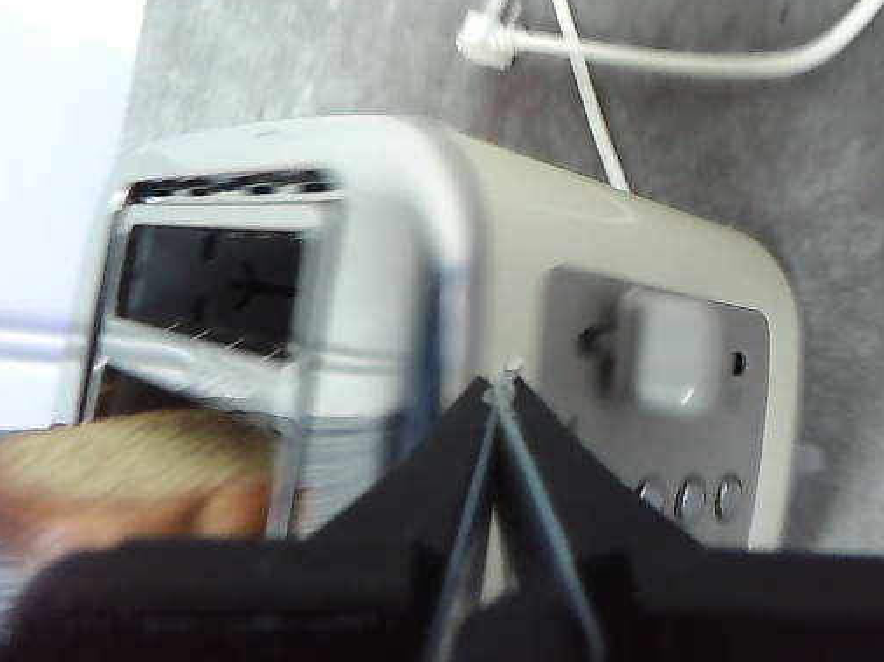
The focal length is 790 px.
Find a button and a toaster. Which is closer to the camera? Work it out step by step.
Button: pixel (729, 496), depth ≈ 24.2 cm
Toaster: pixel (313, 278), depth ≈ 20.4 cm
Compare the depths: 20.4 < 24.2
Closer: toaster
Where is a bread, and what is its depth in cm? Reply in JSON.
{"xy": [173, 470], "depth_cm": 21.8}
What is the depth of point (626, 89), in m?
0.38
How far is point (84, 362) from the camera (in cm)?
30.3
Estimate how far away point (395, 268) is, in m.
0.18
